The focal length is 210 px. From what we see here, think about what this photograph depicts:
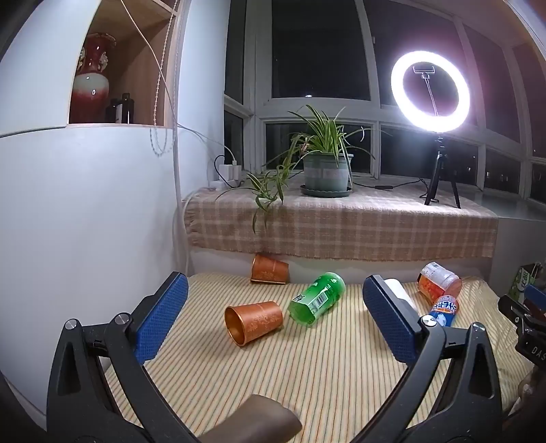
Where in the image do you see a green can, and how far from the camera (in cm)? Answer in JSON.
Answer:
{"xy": [317, 298], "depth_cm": 35.4}

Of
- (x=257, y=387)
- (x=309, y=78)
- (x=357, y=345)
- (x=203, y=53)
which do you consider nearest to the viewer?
(x=257, y=387)

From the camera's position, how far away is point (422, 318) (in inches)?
2.45

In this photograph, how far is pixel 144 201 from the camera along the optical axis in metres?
0.408

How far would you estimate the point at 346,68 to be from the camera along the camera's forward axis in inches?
37.91

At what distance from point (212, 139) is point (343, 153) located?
0.442 meters

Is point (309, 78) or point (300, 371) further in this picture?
point (309, 78)

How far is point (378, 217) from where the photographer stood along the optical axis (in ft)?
1.432

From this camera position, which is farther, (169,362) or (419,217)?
(419,217)

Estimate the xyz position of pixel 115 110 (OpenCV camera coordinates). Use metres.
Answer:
(-0.446, -0.298, 0.409)

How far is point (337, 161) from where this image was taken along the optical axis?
19.86 inches

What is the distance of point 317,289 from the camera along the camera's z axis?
0.376 meters

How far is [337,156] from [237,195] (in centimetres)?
28.3

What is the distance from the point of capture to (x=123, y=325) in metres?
0.058

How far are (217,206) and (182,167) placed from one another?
6.17 inches

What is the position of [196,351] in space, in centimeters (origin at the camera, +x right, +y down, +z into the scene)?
(-13.1, 22.9, 28.4)

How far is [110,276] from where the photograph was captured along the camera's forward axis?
307 millimetres

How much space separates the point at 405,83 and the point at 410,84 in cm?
1.6
